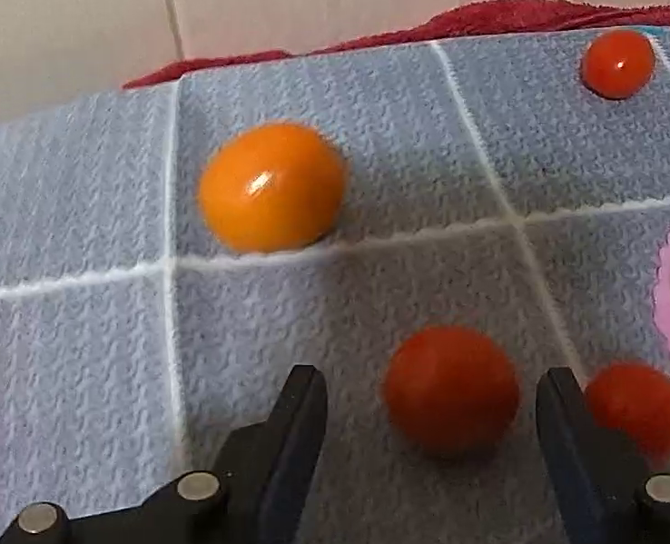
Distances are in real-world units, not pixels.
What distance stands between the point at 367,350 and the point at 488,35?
0.148 meters

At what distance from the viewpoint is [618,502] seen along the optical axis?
71mm

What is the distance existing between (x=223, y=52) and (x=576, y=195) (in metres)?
0.171

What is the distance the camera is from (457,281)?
6.07 inches

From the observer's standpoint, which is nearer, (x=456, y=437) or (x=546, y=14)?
(x=456, y=437)

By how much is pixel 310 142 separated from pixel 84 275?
0.080 m

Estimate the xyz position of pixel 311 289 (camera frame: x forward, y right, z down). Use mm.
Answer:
(155, -6, 5)

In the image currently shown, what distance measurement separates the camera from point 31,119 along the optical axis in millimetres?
200

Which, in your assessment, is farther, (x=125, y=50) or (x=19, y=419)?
(x=125, y=50)

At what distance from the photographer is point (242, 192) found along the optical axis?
0.142 m

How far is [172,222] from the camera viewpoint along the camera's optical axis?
0.167 meters

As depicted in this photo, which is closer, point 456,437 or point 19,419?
point 456,437

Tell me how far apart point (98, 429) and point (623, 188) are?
7.06 inches

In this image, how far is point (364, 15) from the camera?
238 mm

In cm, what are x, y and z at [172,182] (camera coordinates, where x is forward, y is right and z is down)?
(17.5, -5.3, -2.8)

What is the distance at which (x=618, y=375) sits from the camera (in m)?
0.116

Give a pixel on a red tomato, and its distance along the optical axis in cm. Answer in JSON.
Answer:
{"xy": [450, 389], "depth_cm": 11.0}

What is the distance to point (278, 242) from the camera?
0.495 feet
